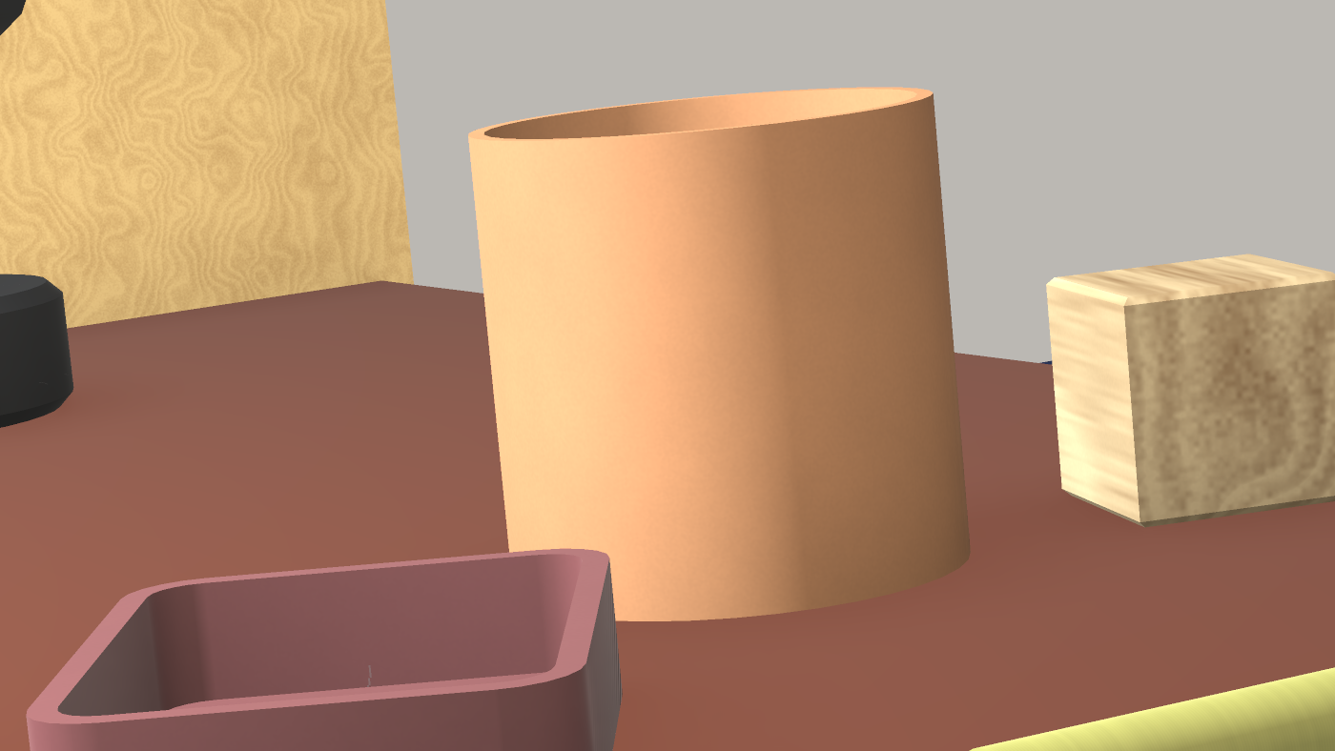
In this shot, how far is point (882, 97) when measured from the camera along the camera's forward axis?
737 mm

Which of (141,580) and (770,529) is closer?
(770,529)

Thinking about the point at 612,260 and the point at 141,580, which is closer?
the point at 612,260

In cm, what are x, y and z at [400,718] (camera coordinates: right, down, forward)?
(-3.8, 4.9, 53.9)

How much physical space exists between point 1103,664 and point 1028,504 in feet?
0.493

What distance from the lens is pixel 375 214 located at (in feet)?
4.246

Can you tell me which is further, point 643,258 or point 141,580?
point 141,580

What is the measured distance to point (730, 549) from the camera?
26.94 inches

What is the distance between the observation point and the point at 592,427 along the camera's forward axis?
2.260 feet

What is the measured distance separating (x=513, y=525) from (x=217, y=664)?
0.291ft

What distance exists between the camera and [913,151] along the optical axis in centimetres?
69.7

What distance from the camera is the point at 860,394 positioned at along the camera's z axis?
68.8cm

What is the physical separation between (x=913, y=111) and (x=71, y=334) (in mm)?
576

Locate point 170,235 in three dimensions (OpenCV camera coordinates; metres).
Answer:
(-0.165, -0.046, 1.257)

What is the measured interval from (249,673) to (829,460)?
0.376 feet

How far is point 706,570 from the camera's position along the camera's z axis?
0.685 meters

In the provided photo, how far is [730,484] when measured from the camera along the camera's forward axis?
0.683 metres
